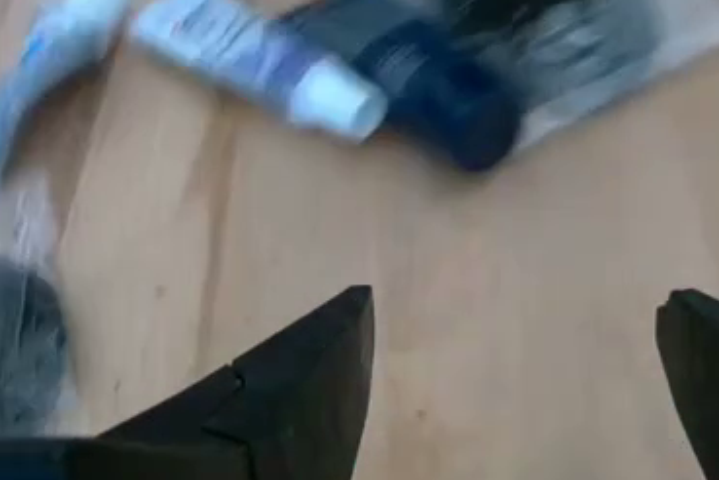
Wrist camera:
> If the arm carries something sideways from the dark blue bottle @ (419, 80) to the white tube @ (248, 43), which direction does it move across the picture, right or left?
left
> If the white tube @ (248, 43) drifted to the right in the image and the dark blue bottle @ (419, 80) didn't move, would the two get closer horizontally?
yes
